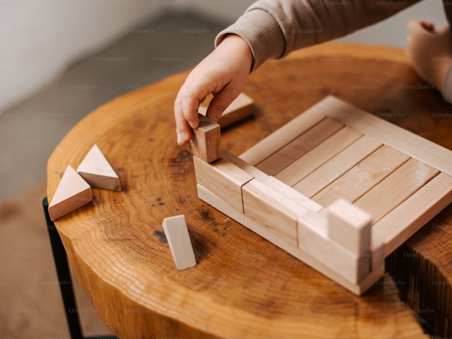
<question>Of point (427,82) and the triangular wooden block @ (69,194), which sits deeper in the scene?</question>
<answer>point (427,82)</answer>
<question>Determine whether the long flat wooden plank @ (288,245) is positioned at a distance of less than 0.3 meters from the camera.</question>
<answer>no</answer>
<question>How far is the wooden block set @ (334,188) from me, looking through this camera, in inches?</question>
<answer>27.1 inches</answer>
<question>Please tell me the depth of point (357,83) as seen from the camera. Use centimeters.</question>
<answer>84.9 centimeters</answer>
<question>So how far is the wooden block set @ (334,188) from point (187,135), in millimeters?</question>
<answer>124 millimeters</answer>
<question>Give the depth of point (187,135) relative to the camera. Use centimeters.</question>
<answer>68.0 centimeters</answer>
